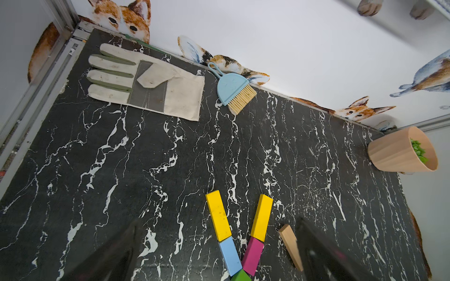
Give the along-axis distance from the fingertip plane to the yellow block near (213, 197).
Answer: The yellow block near (213, 197) is 18.4 cm ahead.
Which one, up or down in the camera frame, makes the tool point straight at the canvas work glove?
Answer: Up, in the camera frame.
If you want to line up with the yellow block near (213, 197), is it a left or a right move?
Answer: Left, that's it.
